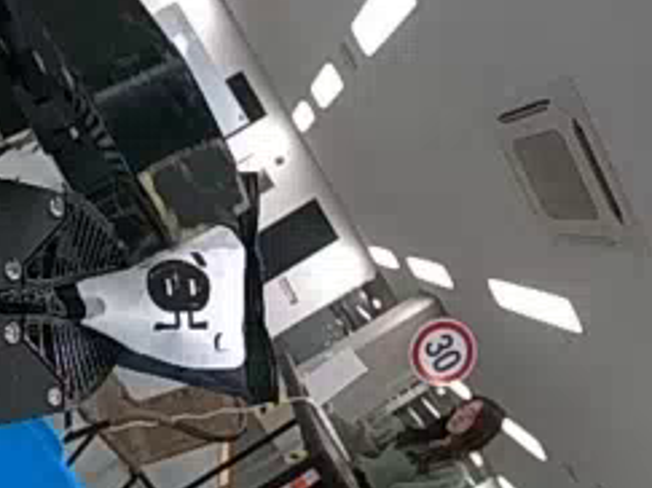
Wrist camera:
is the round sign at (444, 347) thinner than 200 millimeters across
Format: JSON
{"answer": false}
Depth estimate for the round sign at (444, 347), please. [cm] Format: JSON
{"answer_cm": 391.0}
